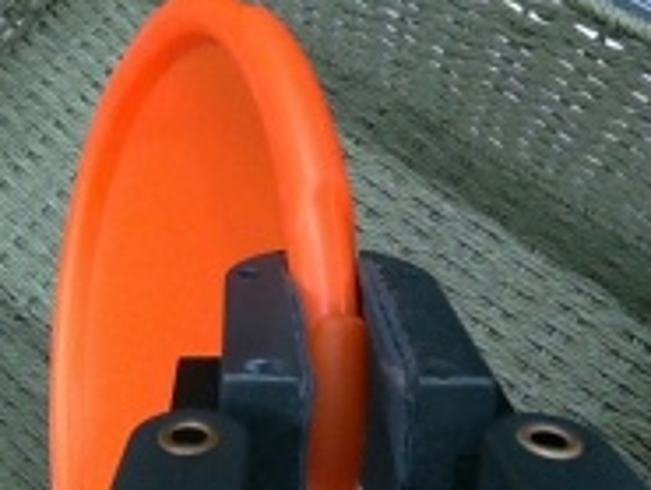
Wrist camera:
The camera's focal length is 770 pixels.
- From the camera, how far is pixel <241, 407>, in cm? Answer in JSON.
- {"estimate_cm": 7.5}
- From the camera, how far is the woven green basket located at <596, 132>, in cm? Answer in JSON.
- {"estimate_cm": 31.4}
- From the camera, how far is pixel <26, 72>, in cm? Answer in JSON.
- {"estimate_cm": 40.2}
- From the camera, how far is pixel <219, 488>, in cm? Answer in JSON.
- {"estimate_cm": 6.3}
- From the camera, how far is pixel <329, 403>, in cm? Answer in JSON.
- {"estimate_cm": 8.8}
